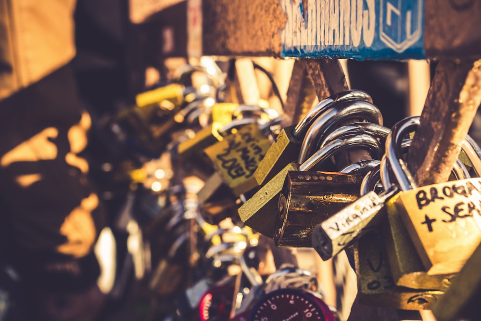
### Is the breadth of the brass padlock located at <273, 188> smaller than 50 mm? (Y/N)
Y.

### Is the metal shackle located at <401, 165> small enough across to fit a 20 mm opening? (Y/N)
N.

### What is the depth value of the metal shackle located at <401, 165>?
277 mm.

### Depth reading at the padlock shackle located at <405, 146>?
295 mm.

